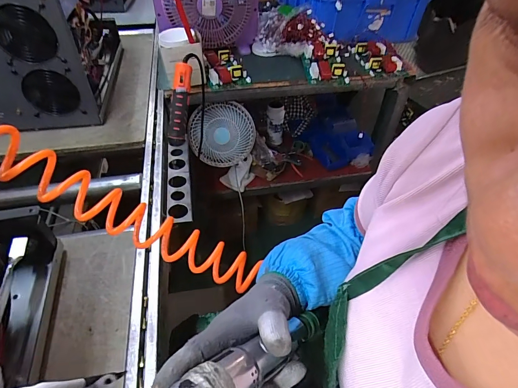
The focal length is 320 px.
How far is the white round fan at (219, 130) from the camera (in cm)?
105.4
